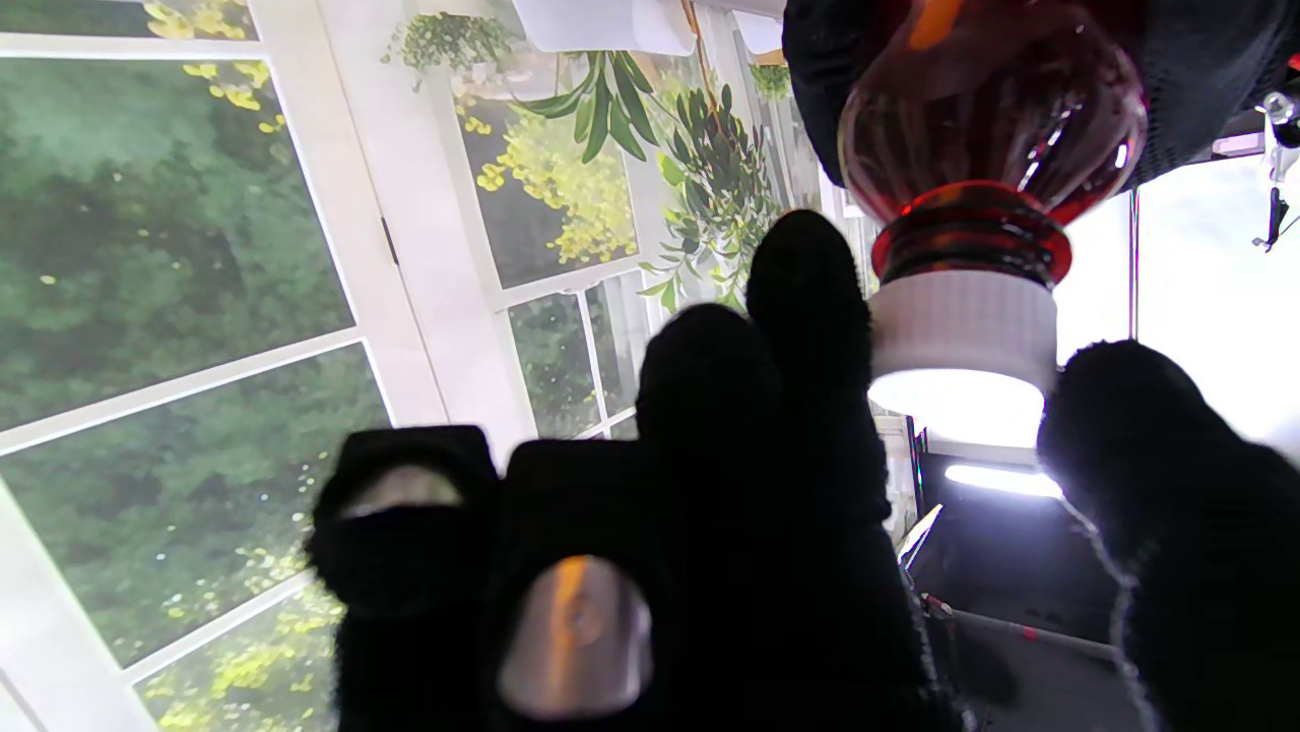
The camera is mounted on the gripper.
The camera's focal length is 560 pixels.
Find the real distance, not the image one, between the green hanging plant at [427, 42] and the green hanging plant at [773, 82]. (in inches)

27.5

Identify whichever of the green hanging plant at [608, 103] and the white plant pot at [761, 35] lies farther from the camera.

white plant pot

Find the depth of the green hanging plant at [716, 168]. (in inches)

31.5

